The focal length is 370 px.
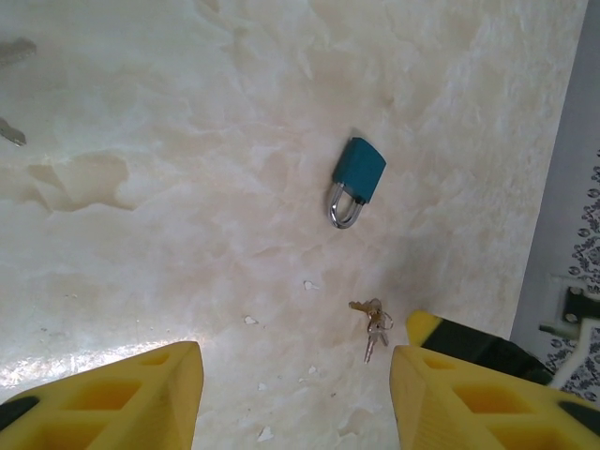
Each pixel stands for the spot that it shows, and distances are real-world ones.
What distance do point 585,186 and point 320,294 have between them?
20.16 inches

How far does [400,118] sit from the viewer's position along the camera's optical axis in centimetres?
29.9

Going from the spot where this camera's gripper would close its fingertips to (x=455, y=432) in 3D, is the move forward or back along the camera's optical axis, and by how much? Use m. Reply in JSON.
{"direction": "back", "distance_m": 0.035}

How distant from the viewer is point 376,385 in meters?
0.353

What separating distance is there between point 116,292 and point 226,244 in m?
0.065

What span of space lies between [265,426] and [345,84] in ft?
0.826

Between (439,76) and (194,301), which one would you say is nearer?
(194,301)

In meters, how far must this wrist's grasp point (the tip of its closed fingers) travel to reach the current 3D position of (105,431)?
0.048

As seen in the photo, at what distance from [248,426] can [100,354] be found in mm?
125

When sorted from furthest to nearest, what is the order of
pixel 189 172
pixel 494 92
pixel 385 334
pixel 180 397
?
1. pixel 494 92
2. pixel 385 334
3. pixel 189 172
4. pixel 180 397

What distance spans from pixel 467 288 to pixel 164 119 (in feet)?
1.278

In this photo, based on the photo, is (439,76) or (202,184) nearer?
(202,184)

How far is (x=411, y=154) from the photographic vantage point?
31.6cm

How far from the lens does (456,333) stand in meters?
0.264

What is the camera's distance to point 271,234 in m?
0.240

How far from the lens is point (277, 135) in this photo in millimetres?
227

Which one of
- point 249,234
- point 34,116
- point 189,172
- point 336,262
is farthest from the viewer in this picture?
point 336,262

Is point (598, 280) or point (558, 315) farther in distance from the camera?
point (598, 280)

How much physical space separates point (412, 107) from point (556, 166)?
41.7 cm

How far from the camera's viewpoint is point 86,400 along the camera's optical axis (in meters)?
0.069

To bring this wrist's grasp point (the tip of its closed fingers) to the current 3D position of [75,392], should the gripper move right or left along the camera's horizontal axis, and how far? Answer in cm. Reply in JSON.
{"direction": "left", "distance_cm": 4.1}

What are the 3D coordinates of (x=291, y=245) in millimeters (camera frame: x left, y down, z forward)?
(2, 12, 252)

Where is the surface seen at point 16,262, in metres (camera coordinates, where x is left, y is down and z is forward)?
(0.119, 0.015, 0.157)

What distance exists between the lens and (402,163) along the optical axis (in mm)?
311

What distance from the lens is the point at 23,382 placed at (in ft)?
0.549

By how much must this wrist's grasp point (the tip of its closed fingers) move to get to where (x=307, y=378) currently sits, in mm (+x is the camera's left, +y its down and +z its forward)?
(-10, 84, 195)

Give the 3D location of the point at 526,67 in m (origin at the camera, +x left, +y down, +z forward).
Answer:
(-0.269, -0.187, 0.422)
